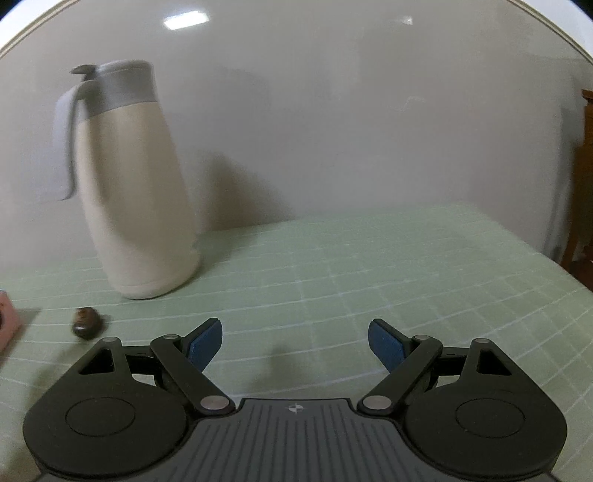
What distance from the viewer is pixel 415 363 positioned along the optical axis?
0.072 m

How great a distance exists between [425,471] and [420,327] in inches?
7.72

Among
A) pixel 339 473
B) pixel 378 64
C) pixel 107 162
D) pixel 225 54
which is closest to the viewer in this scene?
pixel 339 473

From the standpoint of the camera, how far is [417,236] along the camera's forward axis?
0.356 meters

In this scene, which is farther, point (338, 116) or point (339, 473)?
point (338, 116)

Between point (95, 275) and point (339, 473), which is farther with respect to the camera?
point (95, 275)

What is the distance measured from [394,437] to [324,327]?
0.182m

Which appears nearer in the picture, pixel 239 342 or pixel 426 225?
pixel 239 342

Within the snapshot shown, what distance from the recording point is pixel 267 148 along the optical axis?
0.410 meters

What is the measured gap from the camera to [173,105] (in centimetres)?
35.8

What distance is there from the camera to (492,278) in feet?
0.819

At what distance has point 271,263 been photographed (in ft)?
1.080

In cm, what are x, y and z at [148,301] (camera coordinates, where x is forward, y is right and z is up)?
(27.6, -16.4, -5.3)

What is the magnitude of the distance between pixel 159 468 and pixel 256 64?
0.457 meters

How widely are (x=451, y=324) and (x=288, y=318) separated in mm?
145

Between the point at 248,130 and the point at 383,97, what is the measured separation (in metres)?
0.230

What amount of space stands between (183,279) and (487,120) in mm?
618

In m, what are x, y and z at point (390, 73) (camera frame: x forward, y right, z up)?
(0.369, 0.162, 0.304)

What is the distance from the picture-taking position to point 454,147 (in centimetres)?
43.4

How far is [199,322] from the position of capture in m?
0.243

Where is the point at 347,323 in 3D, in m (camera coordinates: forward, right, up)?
(0.226, 0.046, -0.059)

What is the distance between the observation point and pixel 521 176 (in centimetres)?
47.3

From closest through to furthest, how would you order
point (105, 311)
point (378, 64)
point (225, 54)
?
point (105, 311) → point (225, 54) → point (378, 64)
